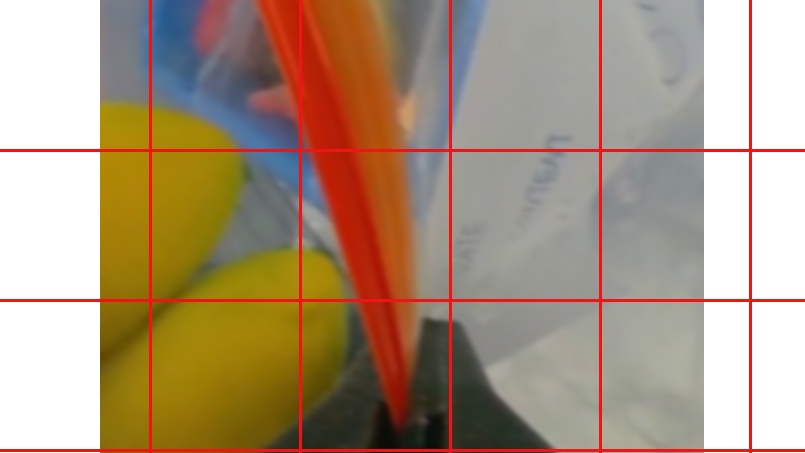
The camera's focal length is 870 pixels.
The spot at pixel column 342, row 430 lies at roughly 9 cm from the camera.
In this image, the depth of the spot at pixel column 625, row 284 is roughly 42 cm.
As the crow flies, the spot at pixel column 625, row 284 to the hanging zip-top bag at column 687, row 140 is 8 cm.
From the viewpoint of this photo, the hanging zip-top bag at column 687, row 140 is 40 cm away.
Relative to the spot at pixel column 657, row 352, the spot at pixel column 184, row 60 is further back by 24 cm.
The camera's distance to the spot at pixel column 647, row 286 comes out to 41 cm.
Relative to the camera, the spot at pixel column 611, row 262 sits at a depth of 43 cm.
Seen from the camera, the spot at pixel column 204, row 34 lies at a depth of 63 cm.
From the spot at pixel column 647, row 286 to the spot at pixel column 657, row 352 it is 3 cm.
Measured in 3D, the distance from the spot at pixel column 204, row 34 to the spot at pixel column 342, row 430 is 58 cm.
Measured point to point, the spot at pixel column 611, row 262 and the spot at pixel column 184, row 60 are 36 cm apart.
